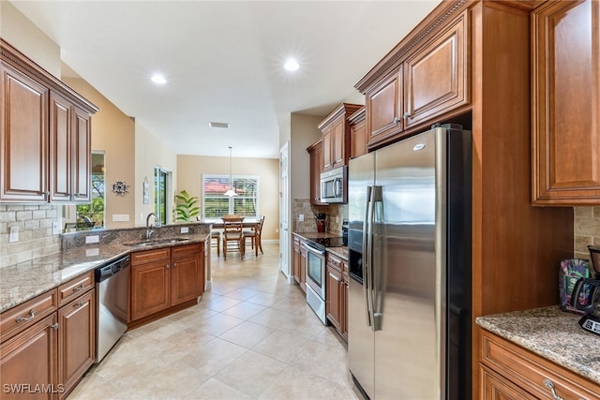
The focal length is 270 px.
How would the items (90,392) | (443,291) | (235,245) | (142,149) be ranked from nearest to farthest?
(443,291), (90,392), (142,149), (235,245)

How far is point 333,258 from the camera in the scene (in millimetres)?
2783

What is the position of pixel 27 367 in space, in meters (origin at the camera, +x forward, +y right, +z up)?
(1.46, -1.48, -0.91)

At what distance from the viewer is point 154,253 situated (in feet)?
10.0

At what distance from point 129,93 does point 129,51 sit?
1276 millimetres

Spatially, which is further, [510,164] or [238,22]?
[238,22]

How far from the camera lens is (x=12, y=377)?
1.35m

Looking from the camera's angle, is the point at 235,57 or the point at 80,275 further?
the point at 235,57

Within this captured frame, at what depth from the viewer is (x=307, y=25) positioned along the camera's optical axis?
2285 mm

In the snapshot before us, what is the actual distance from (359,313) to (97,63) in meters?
3.65

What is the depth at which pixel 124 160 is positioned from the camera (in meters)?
4.88

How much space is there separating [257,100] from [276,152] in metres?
4.27

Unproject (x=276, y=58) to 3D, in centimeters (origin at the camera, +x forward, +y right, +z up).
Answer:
(282, -25, 148)

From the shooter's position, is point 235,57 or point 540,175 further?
point 235,57

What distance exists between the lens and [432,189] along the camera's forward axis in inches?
50.7

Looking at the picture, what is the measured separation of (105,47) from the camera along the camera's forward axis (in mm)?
2625

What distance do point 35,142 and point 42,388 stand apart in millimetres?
1632

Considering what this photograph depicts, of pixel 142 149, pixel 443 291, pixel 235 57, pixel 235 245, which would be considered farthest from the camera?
pixel 235 245

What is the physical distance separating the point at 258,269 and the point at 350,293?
3873 mm

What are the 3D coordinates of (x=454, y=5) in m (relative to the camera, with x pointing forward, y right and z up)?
(1.33, 0.76, 0.96)

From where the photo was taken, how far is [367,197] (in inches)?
68.7

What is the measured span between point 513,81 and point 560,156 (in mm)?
409

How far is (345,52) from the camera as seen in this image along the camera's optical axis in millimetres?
2709
